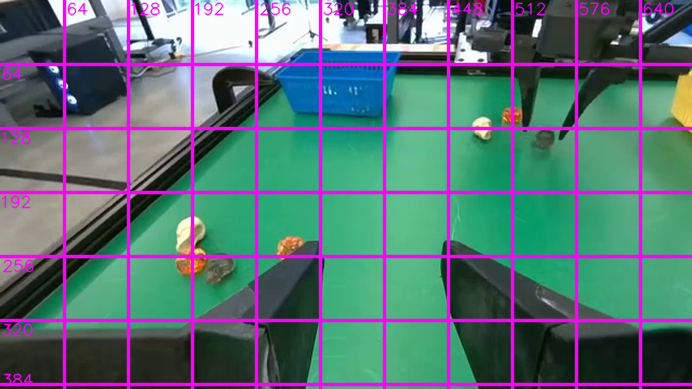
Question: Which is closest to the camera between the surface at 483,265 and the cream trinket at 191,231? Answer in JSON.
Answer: {"result": "surface at 483,265"}

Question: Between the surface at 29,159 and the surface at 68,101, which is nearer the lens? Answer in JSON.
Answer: {"result": "surface at 29,159"}

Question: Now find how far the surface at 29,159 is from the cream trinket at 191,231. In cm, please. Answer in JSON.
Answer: {"result_cm": 269.2}

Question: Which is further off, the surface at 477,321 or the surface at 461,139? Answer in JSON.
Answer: {"result": "surface at 461,139"}

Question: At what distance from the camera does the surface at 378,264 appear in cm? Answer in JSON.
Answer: {"result_cm": 26.9}

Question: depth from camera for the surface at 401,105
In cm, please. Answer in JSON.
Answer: {"result_cm": 49.6}

